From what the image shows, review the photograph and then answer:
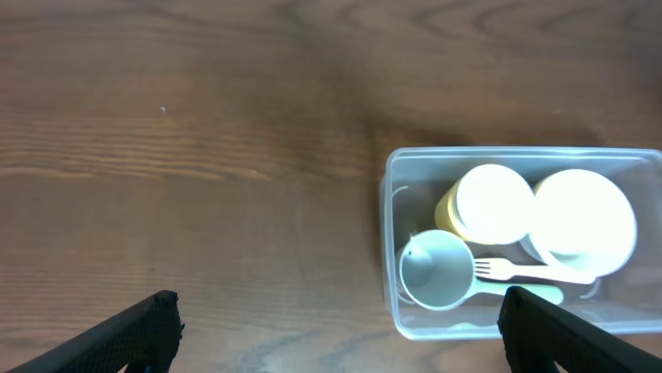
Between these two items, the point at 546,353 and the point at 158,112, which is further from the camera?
the point at 158,112

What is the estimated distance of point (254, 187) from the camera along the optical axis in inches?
16.78

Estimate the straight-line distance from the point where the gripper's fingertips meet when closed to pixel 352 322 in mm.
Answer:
329

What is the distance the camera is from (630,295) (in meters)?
0.426

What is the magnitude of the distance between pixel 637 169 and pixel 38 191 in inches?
27.88

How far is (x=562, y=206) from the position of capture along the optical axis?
1.235 ft

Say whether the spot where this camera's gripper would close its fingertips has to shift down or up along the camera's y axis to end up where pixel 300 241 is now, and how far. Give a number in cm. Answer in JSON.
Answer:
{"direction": "down", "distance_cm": 3.4}

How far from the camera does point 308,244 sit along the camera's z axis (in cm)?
41.5

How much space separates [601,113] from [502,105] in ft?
0.492

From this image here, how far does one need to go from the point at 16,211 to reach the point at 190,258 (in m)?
0.219

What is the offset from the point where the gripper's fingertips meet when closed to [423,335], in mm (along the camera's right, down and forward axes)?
(83, 102, 211)

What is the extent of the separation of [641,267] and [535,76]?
0.290m

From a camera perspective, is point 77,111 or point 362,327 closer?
point 362,327

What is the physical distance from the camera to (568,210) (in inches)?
14.87

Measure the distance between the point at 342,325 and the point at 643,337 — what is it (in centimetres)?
37.8

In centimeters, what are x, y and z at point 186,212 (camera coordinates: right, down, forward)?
(-18.1, 3.2, 41.4)

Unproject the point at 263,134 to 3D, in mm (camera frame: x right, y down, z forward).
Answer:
(-92, -69, 442)

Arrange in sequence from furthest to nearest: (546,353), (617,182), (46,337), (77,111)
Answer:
(77,111) → (617,182) → (46,337) → (546,353)

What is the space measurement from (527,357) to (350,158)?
370mm

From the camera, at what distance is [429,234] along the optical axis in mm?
340

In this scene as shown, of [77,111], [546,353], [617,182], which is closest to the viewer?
[546,353]

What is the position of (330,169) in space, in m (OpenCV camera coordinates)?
(-0.004, -0.023, 0.437)

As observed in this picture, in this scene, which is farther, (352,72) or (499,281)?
(352,72)

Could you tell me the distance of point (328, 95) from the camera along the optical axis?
45.9 centimetres

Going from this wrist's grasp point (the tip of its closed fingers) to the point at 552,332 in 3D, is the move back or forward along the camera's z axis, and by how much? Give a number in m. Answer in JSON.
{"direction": "back", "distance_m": 0.024}

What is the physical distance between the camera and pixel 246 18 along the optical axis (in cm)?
47.7

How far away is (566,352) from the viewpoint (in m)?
0.068
